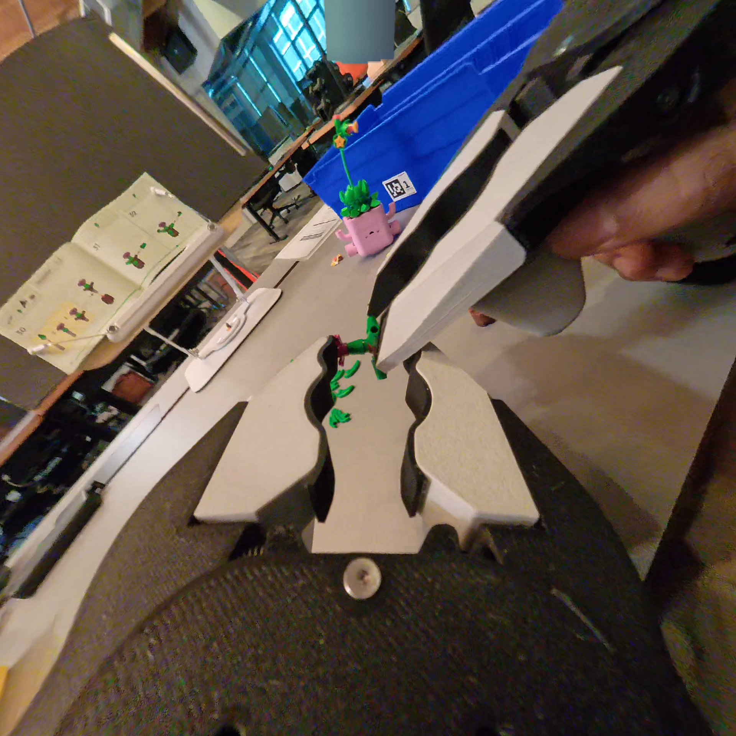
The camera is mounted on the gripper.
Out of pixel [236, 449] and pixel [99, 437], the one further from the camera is pixel [99, 437].
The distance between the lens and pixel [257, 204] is 4.469 m.
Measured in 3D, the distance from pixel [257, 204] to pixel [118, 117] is 4.696 m.
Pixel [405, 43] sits 2.133 m from the camera.
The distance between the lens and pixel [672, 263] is 0.126 m.
